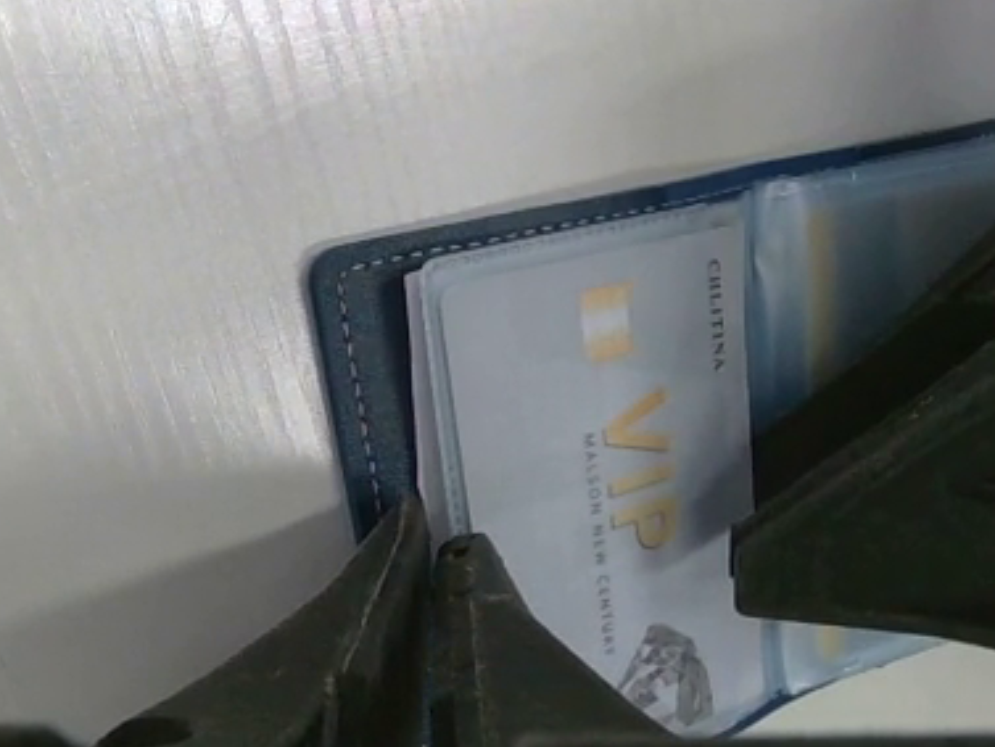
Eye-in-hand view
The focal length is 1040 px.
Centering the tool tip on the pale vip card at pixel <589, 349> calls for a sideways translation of 1.0 inches right.
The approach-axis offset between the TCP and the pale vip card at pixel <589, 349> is 1.1 inches.
